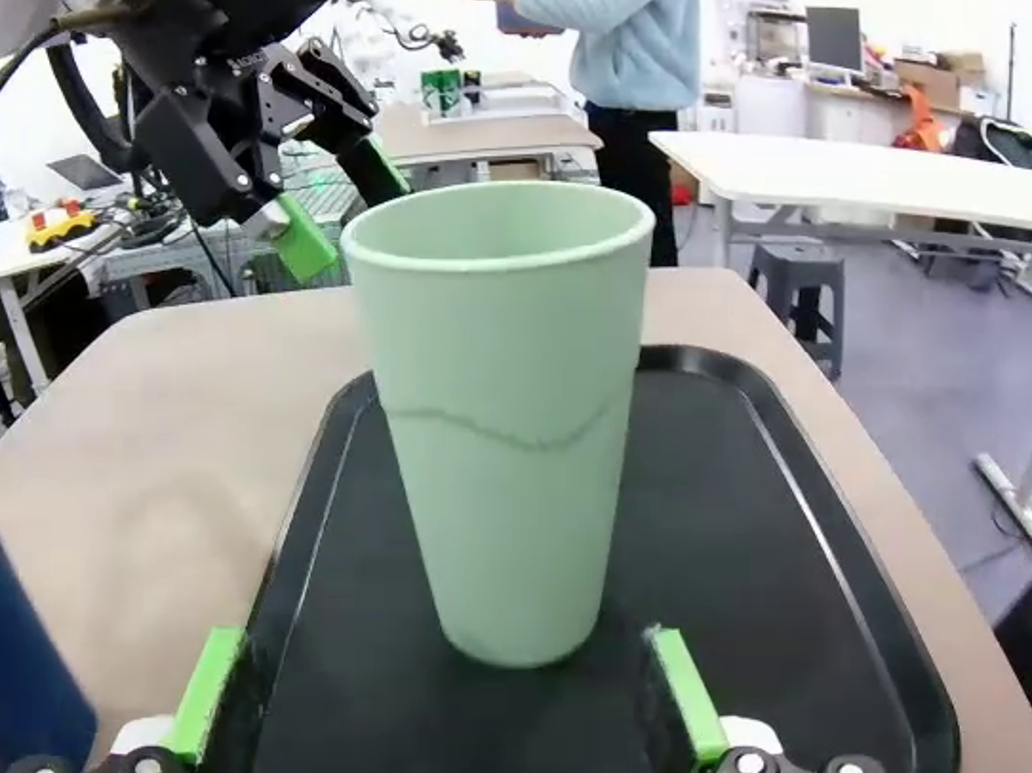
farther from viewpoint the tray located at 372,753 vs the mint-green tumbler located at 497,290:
tray
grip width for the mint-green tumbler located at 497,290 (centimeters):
7
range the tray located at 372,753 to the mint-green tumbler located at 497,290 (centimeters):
16
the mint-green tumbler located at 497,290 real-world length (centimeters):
17
